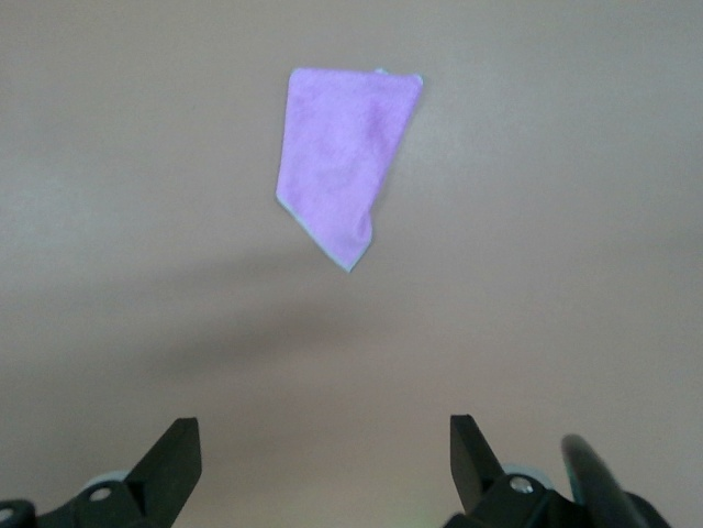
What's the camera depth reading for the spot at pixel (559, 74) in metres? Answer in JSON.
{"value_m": 0.531}

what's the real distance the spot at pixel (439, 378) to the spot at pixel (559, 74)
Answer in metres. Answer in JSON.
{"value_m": 0.429}

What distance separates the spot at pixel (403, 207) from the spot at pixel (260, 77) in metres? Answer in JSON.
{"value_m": 0.240}

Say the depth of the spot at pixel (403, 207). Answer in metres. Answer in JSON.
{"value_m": 0.555}

